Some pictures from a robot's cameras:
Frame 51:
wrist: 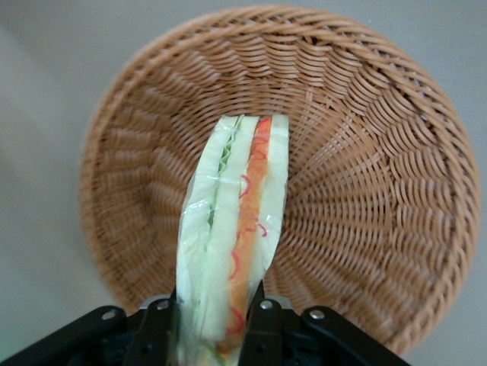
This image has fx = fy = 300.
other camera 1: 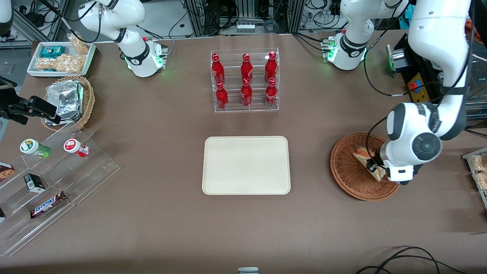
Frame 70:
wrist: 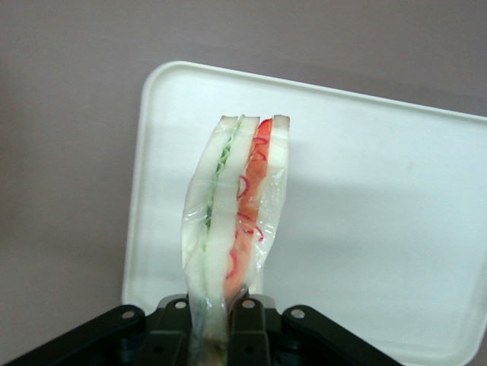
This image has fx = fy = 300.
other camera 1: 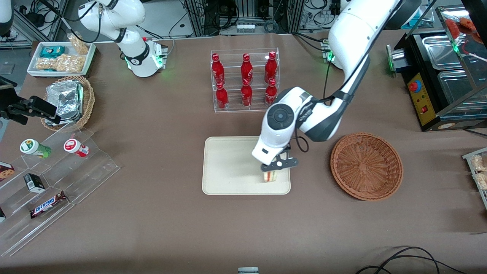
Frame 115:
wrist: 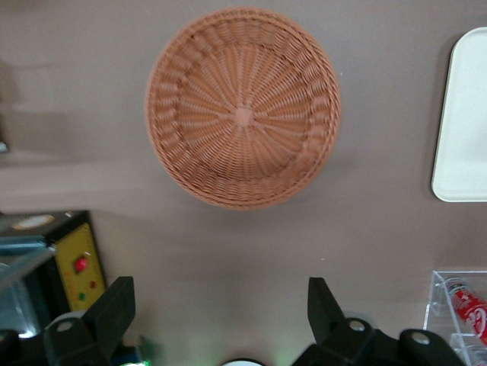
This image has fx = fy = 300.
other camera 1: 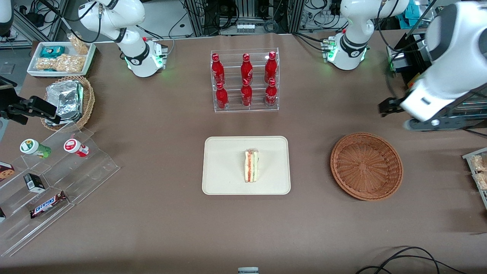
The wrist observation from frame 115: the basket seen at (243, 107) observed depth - 0.480 metres
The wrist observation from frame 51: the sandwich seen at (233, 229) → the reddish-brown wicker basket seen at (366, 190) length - 0.142 metres
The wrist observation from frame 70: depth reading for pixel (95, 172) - 0.287 metres
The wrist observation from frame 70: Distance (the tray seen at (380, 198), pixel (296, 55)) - 0.160 metres
